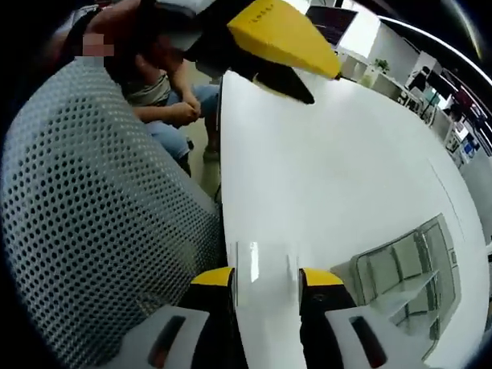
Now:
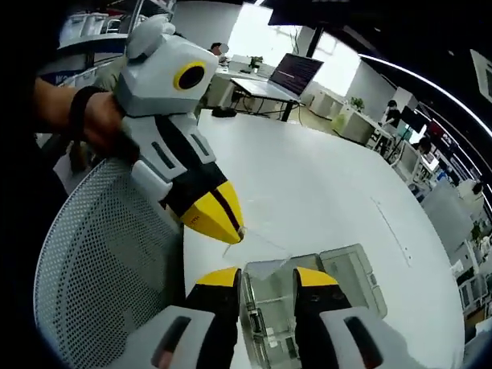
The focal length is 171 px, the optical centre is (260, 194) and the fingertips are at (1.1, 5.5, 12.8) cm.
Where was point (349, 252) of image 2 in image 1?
[430, 227]
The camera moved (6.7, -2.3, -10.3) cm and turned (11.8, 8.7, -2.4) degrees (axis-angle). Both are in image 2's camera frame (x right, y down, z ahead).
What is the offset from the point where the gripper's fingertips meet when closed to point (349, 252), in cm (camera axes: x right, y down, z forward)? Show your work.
Match in image 1: (430, 227)
Lens distortion: too large to triangulate
Depth: about 27.5 cm
Right of the camera: about 16.5 cm
Down from the camera: about 11.0 cm
From the fingertips = (right, down, depth) - fingertips = (16.5, 11.0, 27.5) - (1.1, 5.5, 12.8) = (15.4, 5.5, 14.7) cm
Between the fingers? no
